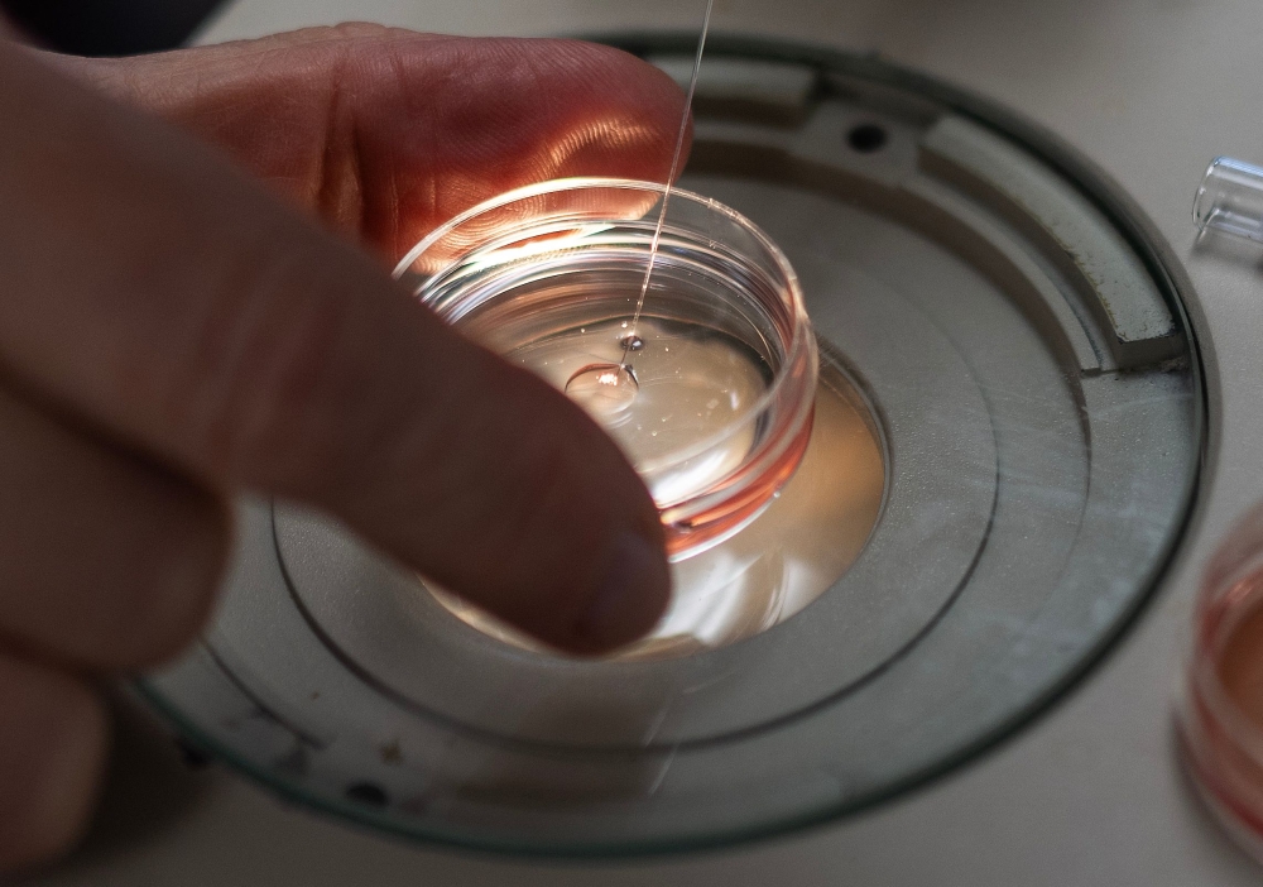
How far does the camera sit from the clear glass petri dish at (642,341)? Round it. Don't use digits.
Fifteen centimetres
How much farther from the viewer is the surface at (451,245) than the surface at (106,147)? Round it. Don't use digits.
Four centimetres
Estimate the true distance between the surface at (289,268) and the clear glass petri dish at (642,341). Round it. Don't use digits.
Five centimetres
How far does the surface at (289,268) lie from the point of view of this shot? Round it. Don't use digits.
Eleven centimetres
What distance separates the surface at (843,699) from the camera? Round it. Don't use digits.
Twelve centimetres
